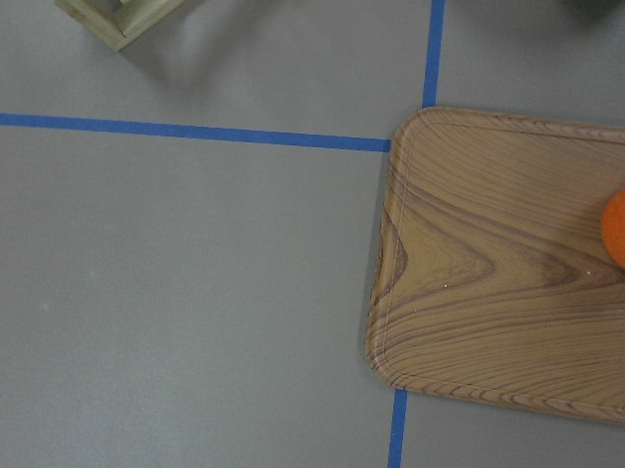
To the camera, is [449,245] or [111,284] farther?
[111,284]

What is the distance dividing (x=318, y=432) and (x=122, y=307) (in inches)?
7.45

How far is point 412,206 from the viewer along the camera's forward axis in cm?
34.5

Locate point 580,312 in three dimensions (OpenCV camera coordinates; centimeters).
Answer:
(19.6, 5.7, 33.5)

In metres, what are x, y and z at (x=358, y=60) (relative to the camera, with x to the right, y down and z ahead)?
(0.035, -0.135, 0.358)

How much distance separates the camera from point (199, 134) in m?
0.37

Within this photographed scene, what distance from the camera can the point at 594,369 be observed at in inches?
13.18

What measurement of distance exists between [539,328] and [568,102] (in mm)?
170

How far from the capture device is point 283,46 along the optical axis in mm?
364

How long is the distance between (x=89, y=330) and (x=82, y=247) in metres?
0.07

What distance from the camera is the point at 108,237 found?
0.38 m

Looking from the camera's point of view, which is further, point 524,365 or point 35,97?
point 35,97

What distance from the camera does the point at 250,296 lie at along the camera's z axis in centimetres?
37.0

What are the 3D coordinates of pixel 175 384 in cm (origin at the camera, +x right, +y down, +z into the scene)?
(-11.2, 12.3, 37.6)

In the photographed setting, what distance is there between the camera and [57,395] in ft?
1.27

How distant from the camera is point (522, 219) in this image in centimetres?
33.7

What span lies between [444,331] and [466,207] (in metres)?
0.10

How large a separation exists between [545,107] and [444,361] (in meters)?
0.21

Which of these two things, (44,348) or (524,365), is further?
(44,348)

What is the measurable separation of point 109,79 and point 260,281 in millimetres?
207

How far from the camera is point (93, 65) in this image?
0.38 m
